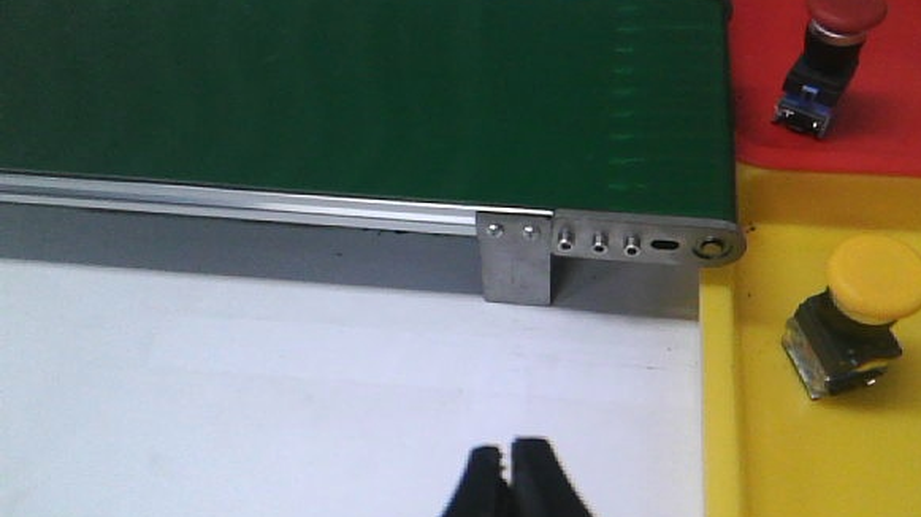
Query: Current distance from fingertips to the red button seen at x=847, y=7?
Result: The gap is 14.0 inches.
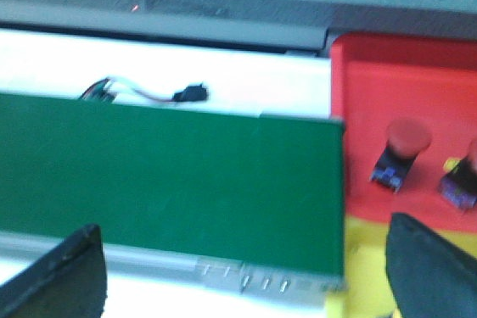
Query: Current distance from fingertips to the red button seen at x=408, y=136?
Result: The gap is 11.6 inches.
